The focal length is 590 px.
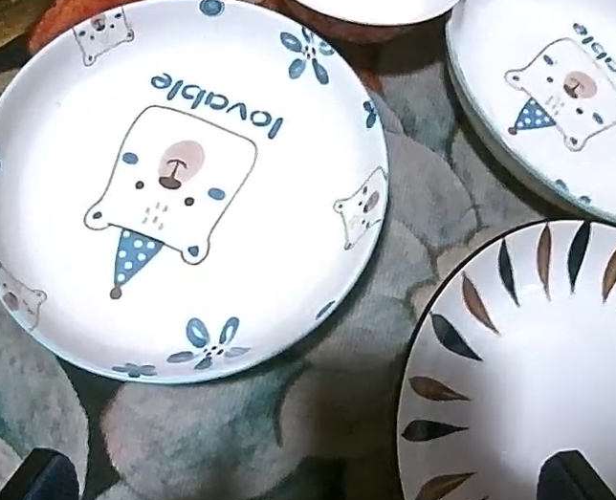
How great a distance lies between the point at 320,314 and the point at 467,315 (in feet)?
0.248

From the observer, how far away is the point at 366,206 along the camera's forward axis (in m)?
0.255

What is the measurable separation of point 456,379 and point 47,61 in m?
0.244

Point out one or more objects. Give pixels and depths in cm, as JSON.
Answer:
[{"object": "leaf-pattern plate", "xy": [570, 421], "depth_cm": 26.0}]

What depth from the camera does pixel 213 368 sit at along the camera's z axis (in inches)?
8.70

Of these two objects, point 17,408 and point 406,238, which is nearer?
point 17,408

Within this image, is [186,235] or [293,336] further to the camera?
[186,235]

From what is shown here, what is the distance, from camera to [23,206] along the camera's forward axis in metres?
0.249

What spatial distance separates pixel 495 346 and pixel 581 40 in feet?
0.704

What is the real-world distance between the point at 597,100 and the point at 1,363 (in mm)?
356

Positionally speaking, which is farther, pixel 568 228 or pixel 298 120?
pixel 298 120

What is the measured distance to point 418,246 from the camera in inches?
11.15

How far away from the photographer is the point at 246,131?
0.283 metres

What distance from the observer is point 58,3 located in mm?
309

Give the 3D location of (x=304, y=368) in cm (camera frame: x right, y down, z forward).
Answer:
(-0.2, 5.2, 25.7)

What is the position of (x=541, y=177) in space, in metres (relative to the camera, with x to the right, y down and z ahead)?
(0.109, -0.035, 0.260)

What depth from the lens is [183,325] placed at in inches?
9.75

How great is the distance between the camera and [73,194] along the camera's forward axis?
0.854 feet
